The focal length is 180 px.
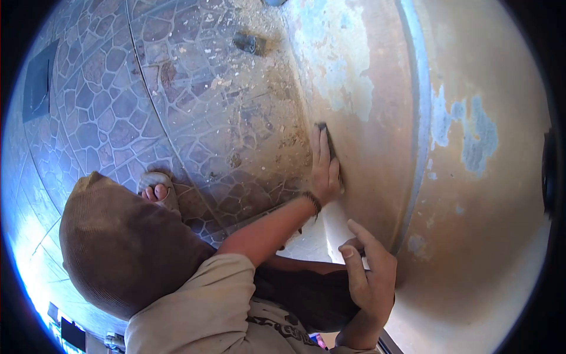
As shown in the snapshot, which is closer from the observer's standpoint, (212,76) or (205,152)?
(212,76)

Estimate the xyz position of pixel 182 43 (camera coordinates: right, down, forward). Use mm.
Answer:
(-193, -260, 253)

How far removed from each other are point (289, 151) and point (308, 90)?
0.158 m

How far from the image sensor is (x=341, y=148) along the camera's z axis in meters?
0.342

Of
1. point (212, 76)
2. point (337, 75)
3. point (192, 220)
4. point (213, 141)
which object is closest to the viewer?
point (337, 75)

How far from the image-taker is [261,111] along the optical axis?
377mm

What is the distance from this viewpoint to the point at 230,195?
0.443 meters

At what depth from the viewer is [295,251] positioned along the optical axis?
2.077 ft

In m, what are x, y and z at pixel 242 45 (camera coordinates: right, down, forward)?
(-0.072, -0.253, 0.285)

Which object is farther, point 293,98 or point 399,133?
point 293,98

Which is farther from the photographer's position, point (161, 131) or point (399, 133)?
point (161, 131)

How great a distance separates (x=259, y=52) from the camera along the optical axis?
296 mm

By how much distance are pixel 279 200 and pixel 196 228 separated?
0.825 feet

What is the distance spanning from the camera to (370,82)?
0.630 feet

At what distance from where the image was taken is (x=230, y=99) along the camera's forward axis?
34.3 centimetres

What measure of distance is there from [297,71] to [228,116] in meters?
0.179

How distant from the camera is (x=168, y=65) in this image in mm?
265

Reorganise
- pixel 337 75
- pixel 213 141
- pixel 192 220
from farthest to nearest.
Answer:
1. pixel 192 220
2. pixel 213 141
3. pixel 337 75

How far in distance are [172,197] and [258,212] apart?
239 mm

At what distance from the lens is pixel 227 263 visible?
0.667 ft

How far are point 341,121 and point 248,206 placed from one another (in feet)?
1.051

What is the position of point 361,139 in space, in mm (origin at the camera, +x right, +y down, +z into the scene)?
(131, -54, 265)

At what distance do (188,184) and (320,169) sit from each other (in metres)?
0.303
